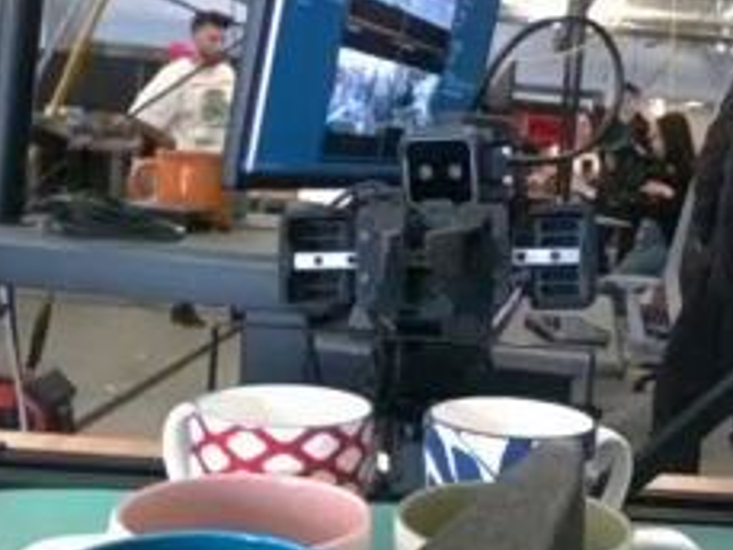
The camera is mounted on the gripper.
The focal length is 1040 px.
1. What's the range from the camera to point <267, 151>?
111.0 cm
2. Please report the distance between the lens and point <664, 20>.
454.8 cm
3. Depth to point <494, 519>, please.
8.3 cm
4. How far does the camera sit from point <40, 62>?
129.6 cm
